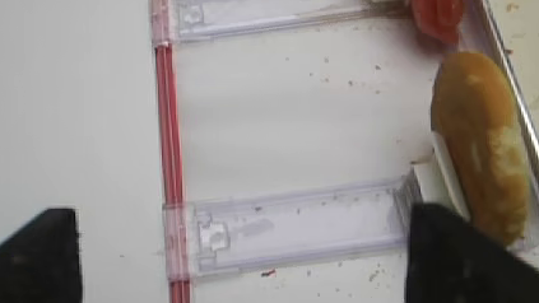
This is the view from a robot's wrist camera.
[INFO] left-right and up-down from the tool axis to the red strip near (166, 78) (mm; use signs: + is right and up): -41, -48
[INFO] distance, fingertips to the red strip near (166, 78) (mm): 251
